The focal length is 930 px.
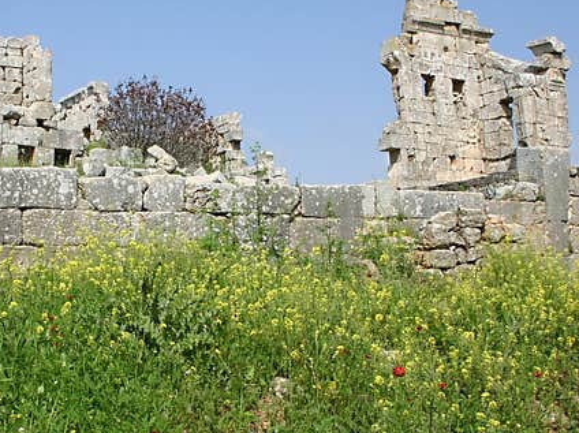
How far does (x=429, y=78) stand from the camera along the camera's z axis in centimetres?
2278

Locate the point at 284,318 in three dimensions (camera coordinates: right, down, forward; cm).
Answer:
(-4, 79, 712)

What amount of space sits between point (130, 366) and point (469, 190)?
6.20 meters

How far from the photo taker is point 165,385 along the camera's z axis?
597 centimetres

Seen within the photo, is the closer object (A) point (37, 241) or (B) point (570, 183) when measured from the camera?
(A) point (37, 241)

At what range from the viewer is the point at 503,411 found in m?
6.68

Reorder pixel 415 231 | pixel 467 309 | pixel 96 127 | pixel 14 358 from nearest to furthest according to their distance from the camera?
pixel 14 358, pixel 467 309, pixel 415 231, pixel 96 127

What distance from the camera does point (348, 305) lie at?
8.00 m

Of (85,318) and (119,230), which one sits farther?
(119,230)

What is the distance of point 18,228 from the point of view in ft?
28.4

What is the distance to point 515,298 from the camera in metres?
8.82

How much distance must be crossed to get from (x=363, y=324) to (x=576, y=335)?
1964 mm

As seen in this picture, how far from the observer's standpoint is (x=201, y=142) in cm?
2868

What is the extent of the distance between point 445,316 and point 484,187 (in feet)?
12.9

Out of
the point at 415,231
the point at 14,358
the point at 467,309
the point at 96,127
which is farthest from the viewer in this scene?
the point at 96,127

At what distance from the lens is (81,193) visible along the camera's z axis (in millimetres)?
8981

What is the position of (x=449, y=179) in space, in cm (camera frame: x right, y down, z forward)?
(369, -84, 2220)

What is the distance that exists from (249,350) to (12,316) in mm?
1751

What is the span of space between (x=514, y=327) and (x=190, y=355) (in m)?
3.11

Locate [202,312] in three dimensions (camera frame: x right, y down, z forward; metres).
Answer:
(-0.64, 0.70, 6.79)

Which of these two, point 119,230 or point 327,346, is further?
point 119,230

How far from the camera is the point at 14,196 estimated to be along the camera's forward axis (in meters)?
8.68

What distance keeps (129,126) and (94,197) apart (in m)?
20.7
